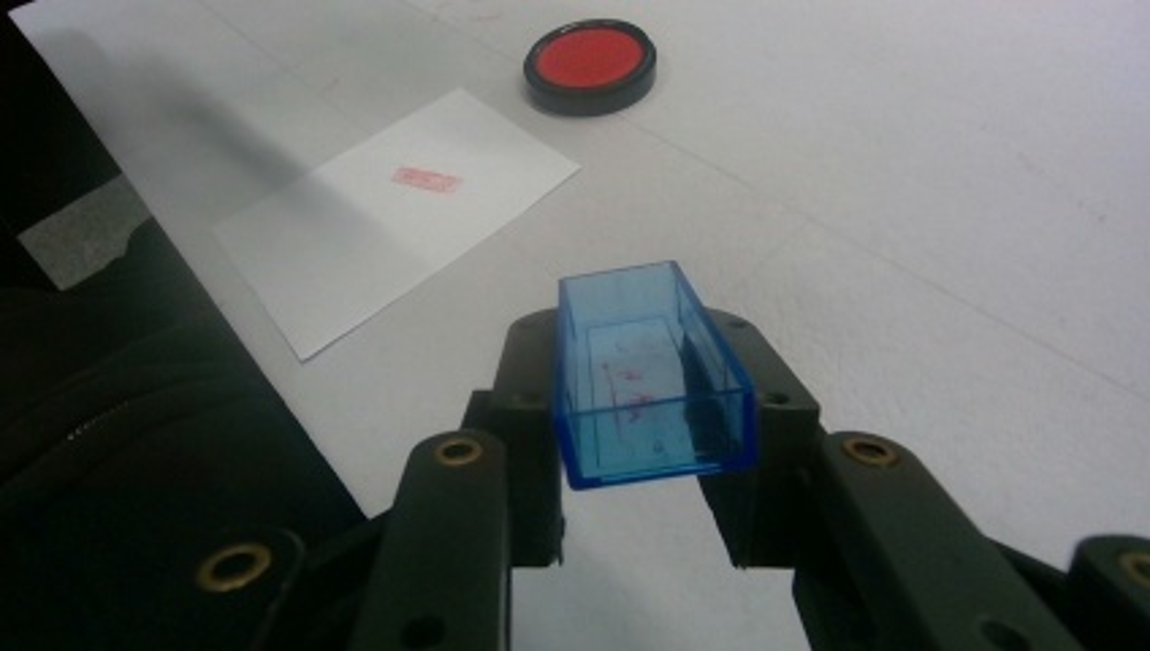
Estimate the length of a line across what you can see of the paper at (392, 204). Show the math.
True span ≈ 14.3 cm
Endpoints: (258, 294), (511, 126)
Apparent span = √((511 - 258)² + (294 - 126)²) = 304 px
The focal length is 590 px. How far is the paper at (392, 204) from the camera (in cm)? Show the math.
Distance from the camera = focal length · true span / apparent span = 590 · 14.3 / 304 = 27.8 cm
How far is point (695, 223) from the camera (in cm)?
24.7
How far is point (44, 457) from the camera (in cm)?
17.6
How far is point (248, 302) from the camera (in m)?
0.250
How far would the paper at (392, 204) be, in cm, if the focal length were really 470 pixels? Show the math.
Distance from the camera = focal length · true span / apparent span = 470 · 14.3 / 304 = 22.1 cm
